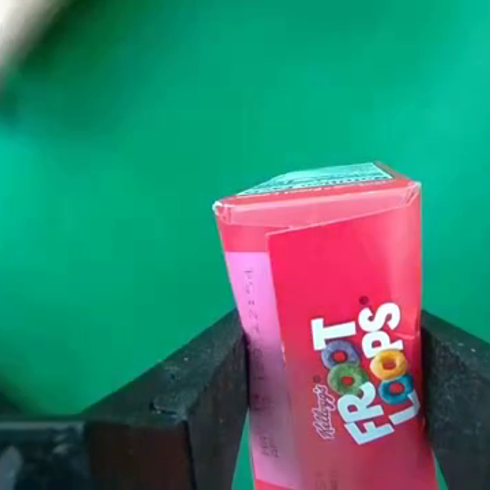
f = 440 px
* **left/right shift for the pink-red carton at pixel x=320, y=327 (centimetres):** 0.4 to the left
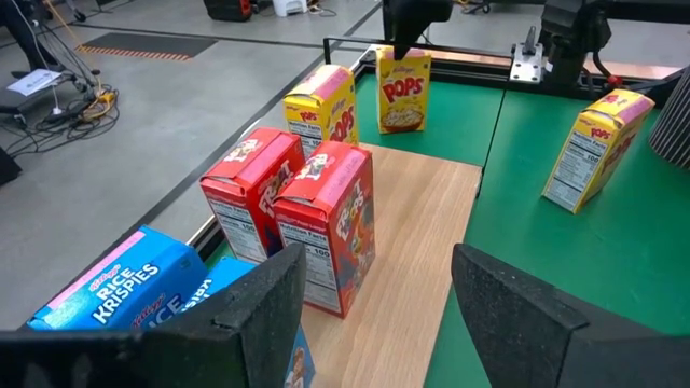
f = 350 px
* **left/right shift for the blue boxes at pixel x=128, y=286 (centimetres):** 12.2 to the left
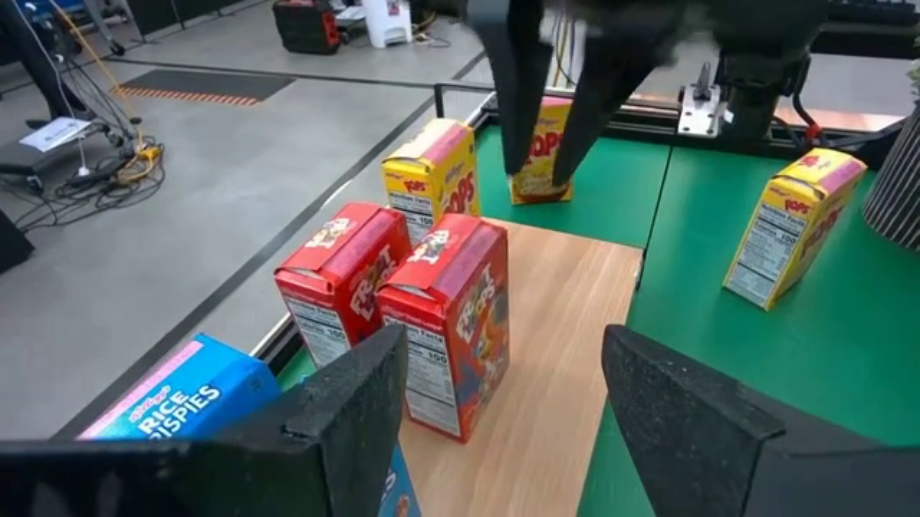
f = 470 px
* **left/right shift for the yellow carton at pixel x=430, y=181 (centimetres):** 3.4 to the left
